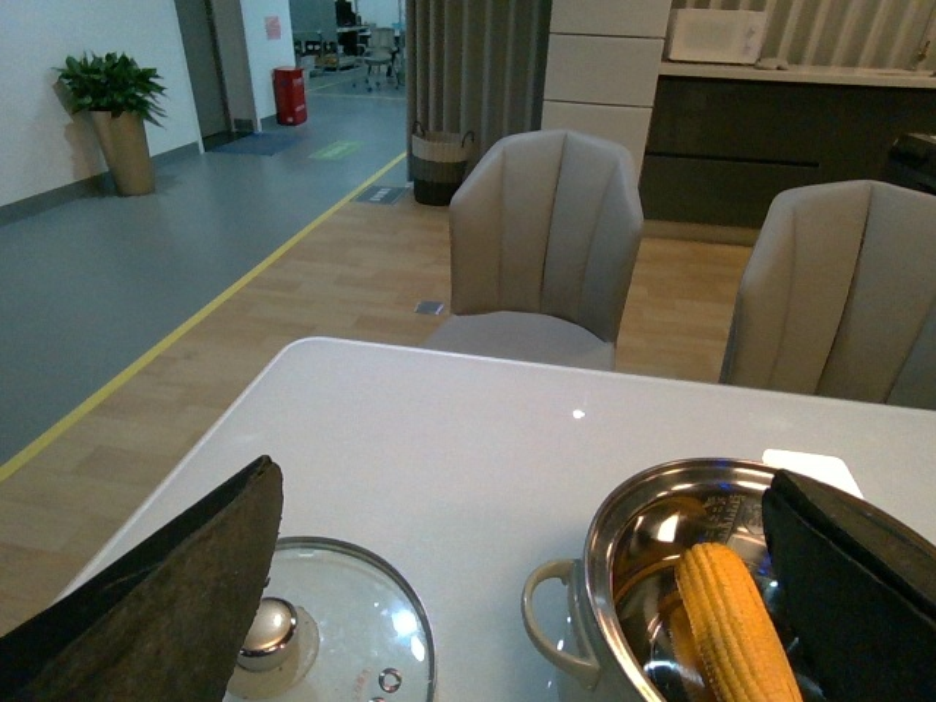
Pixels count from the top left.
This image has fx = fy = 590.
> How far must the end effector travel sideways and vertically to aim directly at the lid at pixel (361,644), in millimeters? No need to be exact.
Left by 90 millimeters and down by 345 millimeters.
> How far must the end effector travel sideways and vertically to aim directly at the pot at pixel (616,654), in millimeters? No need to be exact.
Right by 72 millimeters and down by 224 millimeters.
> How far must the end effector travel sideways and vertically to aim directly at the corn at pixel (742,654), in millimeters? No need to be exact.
Right by 140 millimeters and down by 224 millimeters.
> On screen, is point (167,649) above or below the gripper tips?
Below.
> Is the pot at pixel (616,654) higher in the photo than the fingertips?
No.
